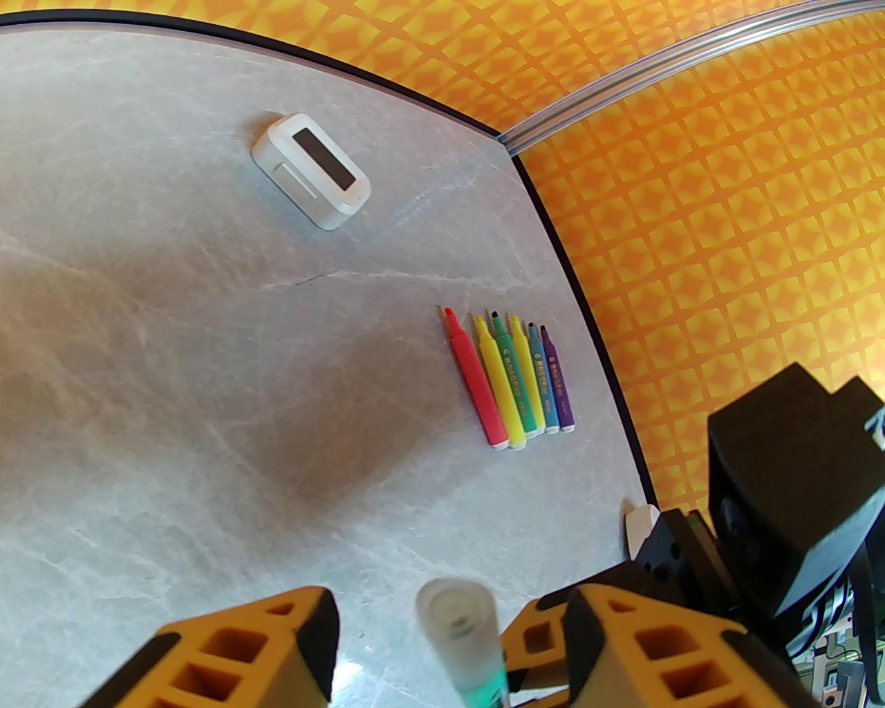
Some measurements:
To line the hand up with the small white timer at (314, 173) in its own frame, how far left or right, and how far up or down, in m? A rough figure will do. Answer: 0.07 to the left and 0.07 up
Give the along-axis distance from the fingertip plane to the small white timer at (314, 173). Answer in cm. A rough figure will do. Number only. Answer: 25
